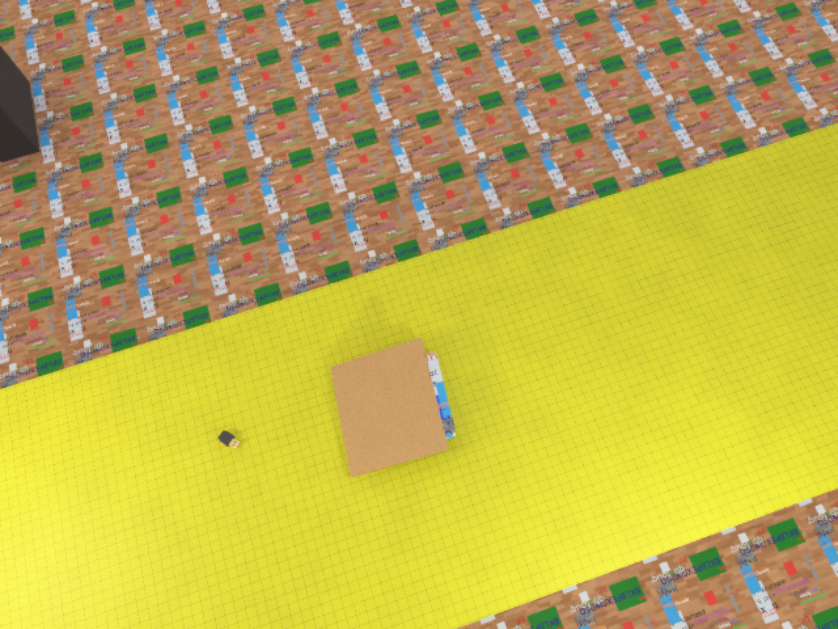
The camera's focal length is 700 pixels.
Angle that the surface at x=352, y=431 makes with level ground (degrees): 15°
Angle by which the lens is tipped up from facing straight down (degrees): 22°
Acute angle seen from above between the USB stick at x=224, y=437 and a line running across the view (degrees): 33°
